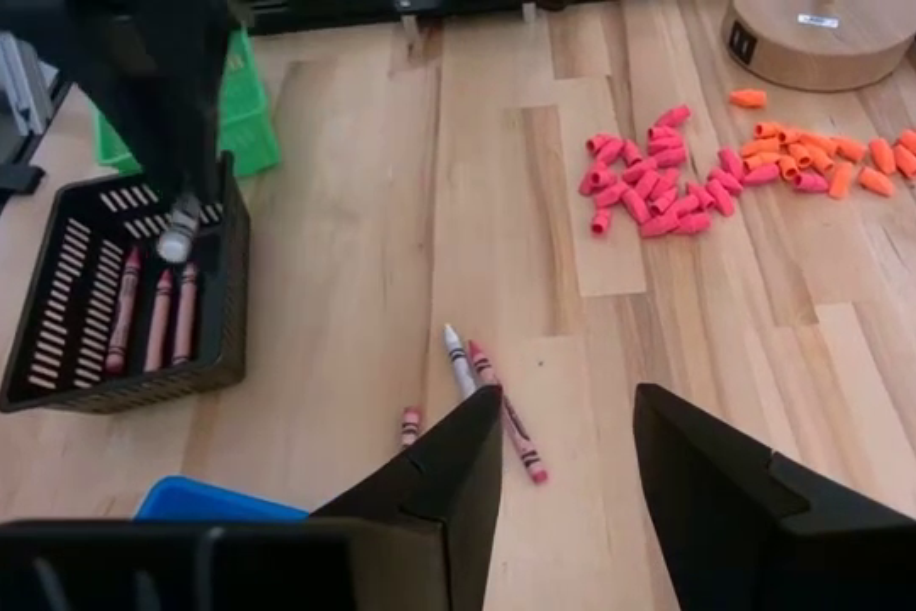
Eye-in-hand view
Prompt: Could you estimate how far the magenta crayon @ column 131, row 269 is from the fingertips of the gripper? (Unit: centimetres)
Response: 37.5 cm.

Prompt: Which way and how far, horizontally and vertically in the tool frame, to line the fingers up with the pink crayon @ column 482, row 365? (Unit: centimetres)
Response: Left by 3.3 cm, down by 8.5 cm.

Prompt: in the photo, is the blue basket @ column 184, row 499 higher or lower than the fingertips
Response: Lower.

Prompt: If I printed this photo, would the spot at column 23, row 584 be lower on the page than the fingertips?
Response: Yes.

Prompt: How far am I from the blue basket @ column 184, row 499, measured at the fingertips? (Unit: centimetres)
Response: 22.0 cm.

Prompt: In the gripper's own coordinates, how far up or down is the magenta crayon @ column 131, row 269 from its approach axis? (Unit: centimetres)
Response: Down by 4.7 cm.

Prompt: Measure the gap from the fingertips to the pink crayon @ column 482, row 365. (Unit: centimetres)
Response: 21.0 cm.

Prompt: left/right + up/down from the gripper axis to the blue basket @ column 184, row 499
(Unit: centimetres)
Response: Left by 16.1 cm, down by 11.0 cm.

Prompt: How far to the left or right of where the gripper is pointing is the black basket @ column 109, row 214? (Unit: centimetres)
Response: Left by 28.2 cm.

